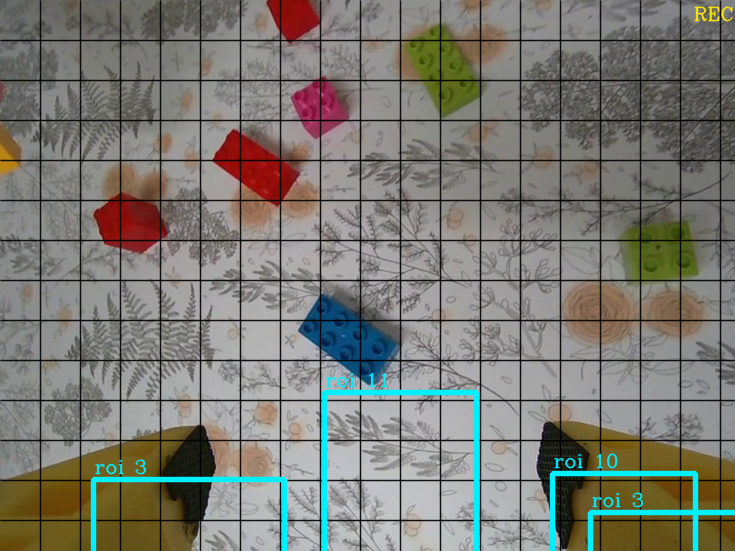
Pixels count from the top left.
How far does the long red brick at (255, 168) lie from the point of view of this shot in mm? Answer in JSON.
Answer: {"result_mm": 340}
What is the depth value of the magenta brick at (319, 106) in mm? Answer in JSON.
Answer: {"result_mm": 331}
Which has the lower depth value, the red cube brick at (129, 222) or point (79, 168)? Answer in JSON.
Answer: {"result": "red cube brick at (129, 222)"}
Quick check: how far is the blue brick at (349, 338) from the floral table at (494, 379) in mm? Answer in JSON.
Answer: {"result_mm": 97}
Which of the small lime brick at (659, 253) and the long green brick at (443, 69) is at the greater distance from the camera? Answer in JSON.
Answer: {"result": "long green brick"}
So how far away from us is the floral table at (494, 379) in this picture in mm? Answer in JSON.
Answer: {"result_mm": 284}
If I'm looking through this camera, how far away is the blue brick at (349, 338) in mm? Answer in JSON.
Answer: {"result_mm": 298}
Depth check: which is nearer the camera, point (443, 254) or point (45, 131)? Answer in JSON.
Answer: {"result": "point (443, 254)"}
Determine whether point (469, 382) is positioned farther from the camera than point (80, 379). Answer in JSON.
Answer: {"result": false}
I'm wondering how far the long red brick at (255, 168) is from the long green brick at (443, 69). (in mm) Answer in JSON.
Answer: {"result_mm": 155}
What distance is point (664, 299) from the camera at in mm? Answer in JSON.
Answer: {"result_mm": 262}
